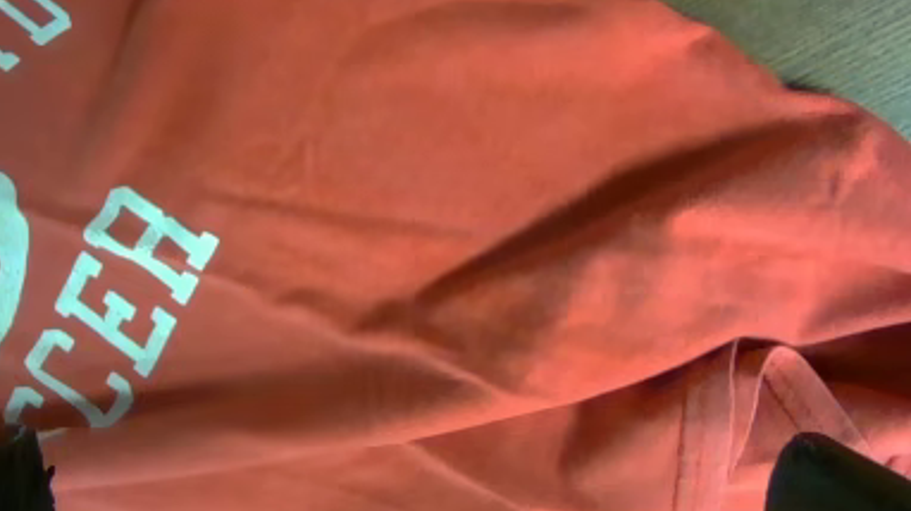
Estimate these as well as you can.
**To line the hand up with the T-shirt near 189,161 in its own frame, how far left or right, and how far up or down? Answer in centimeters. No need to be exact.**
9 centimeters left, 5 centimeters down

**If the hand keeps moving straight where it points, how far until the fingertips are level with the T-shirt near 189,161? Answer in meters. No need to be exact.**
Around 0.21 meters

